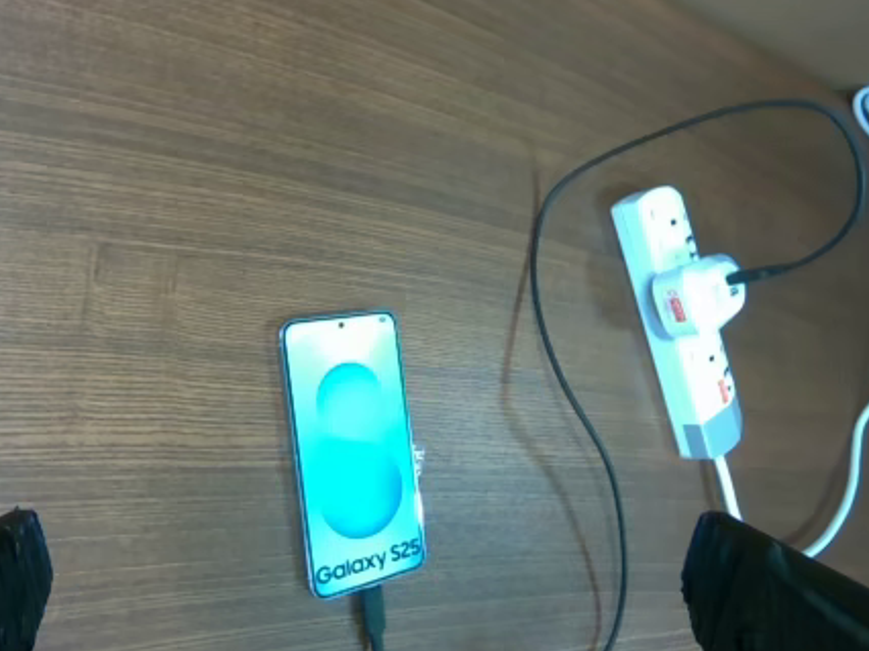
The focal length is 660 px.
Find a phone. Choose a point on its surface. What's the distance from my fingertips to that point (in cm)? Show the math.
Where the fingertips would meet: at (368, 546), depth ≈ 9.5 cm
Phone: at (343, 378), depth ≈ 36.1 cm
Ahead = object depth − fingertip depth = 36.1 − 9.5 = 26.6 cm
Right of the fingertips ≈ -1.6 cm
Down from the fingertips ≈ 0.2 cm
Distance = √(ahead² + right² + down²) = √(26.6² + (-1.6)² + 0.2²) = 26.6 cm
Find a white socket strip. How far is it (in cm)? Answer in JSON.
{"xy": [651, 221], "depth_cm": 48.2}
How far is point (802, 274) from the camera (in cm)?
62.6
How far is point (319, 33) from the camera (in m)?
0.384
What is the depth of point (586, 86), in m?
0.497
